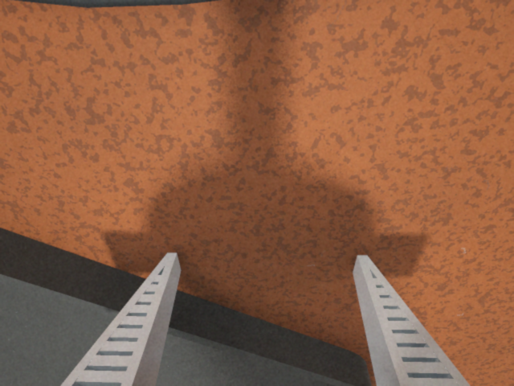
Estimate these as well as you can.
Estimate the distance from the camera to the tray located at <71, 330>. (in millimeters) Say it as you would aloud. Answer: one hundred sixty millimetres
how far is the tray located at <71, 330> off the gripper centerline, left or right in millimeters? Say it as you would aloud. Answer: left by ninety-four millimetres
